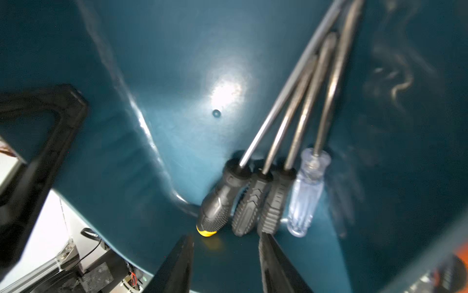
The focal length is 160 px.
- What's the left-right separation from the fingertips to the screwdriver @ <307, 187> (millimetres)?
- Looks like 57 mm right.
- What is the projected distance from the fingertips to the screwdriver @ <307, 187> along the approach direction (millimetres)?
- That'd be 31 mm.
